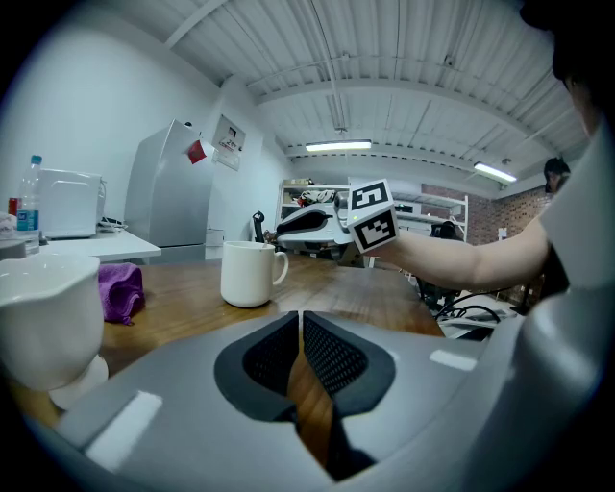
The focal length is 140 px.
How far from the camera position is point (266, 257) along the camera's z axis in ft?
0.673

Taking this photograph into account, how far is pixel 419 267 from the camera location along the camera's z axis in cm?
20.7

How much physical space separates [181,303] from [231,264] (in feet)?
0.327

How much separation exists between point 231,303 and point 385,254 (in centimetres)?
24.9

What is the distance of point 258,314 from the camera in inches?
7.45

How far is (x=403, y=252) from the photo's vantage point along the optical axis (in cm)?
20.4

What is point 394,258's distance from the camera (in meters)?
0.215

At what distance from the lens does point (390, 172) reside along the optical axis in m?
2.589

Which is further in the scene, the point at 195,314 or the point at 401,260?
the point at 401,260

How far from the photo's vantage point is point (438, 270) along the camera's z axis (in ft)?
0.631

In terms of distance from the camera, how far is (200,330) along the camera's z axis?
0.422ft

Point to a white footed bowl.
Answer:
(43, 307)

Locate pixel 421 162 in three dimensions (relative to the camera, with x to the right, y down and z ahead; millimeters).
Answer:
(2399, -1730, 2355)

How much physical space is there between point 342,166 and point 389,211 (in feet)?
11.048

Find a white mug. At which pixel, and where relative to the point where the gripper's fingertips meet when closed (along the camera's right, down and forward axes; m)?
[247, 274], offset (-0.092, -0.012, 0.083)

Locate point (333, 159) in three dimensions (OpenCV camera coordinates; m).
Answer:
(0.597, -1.949, 2.989)

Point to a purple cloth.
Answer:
(120,289)

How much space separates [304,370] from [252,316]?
0.105 meters
